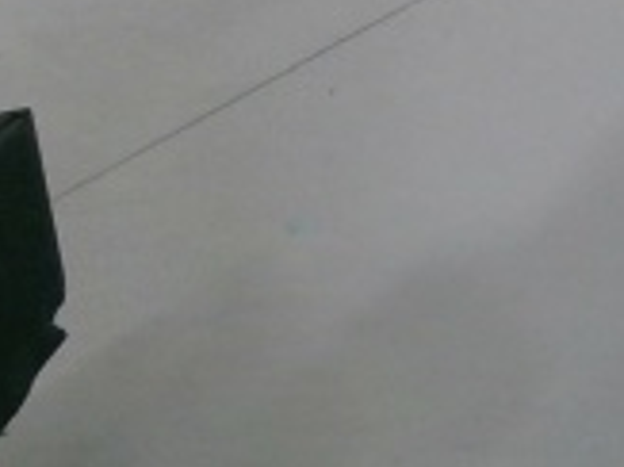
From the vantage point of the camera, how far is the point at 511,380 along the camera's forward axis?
0.125 meters

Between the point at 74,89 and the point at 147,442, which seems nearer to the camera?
the point at 147,442

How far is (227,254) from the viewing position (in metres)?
0.132

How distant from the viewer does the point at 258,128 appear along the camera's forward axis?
0.460 ft

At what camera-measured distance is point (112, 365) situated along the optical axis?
0.126m

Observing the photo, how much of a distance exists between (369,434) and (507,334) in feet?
0.087

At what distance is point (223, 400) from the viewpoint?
0.124 metres

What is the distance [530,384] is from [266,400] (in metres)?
0.040

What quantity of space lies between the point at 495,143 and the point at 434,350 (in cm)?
3.8

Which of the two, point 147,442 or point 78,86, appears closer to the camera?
point 147,442

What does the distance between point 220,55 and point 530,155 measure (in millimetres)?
56

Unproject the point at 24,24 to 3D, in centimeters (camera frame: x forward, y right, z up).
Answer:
(14.7, -4.8, 3.6)

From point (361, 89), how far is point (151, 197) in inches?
1.55

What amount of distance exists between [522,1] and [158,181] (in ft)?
0.240

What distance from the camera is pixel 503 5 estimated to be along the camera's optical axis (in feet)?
0.491

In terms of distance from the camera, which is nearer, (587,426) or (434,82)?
(587,426)

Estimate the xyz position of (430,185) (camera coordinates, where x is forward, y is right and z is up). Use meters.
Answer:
(0.137, 0.020, 0.008)

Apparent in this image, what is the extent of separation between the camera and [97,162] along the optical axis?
0.137 m

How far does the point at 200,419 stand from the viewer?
12.3 centimetres

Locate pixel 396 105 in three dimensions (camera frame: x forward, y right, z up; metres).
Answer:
(0.142, 0.015, 0.022)

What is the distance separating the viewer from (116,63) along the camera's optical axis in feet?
0.473
